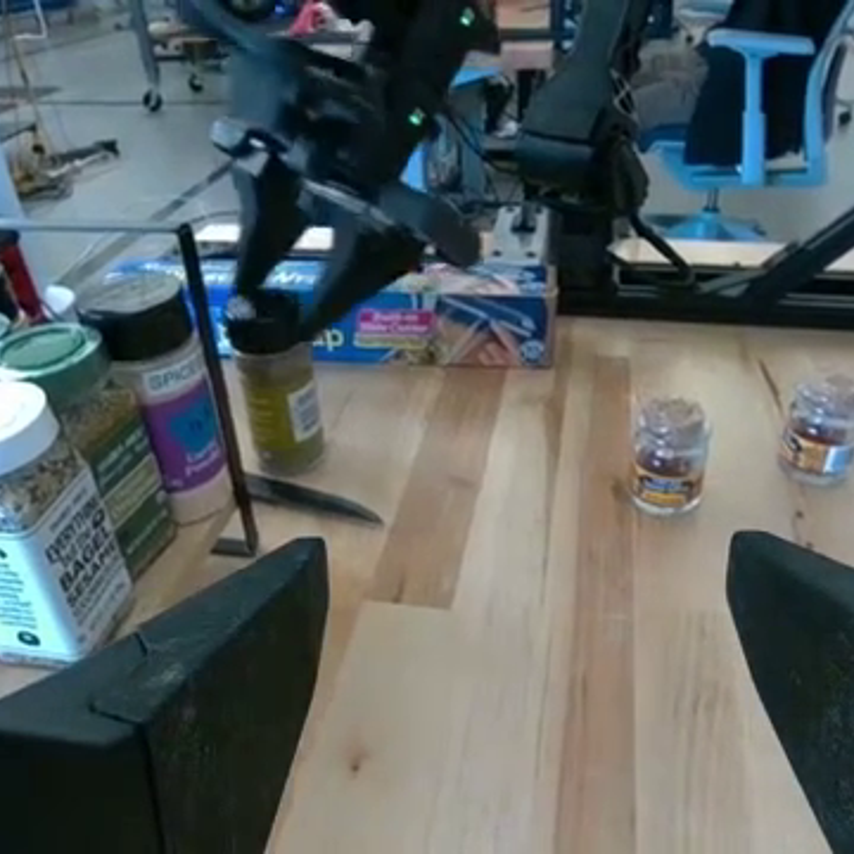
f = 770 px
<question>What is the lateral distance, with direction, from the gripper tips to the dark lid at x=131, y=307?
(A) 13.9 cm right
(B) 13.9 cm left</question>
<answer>B</answer>
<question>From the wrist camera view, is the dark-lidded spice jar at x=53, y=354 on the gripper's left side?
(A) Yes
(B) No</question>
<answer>A</answer>
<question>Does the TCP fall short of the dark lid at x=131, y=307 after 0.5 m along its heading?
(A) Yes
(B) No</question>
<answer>B</answer>
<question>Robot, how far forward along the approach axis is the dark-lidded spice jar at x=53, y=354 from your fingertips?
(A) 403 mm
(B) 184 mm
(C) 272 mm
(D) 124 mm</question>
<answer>B</answer>
